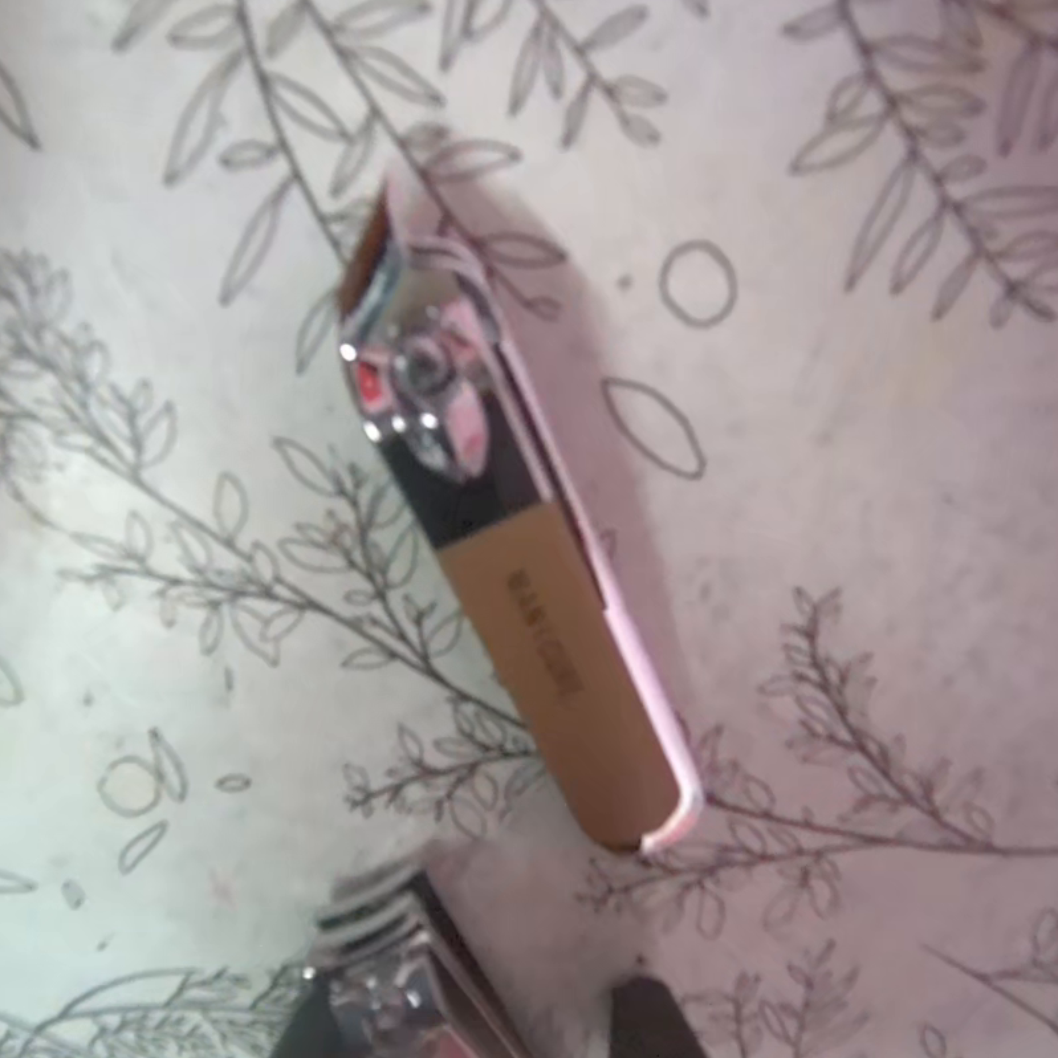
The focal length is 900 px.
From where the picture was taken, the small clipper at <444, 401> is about 6.2 cm away.
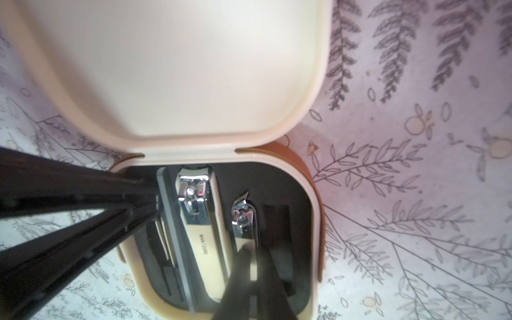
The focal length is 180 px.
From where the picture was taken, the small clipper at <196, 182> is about 8.4 cm away.
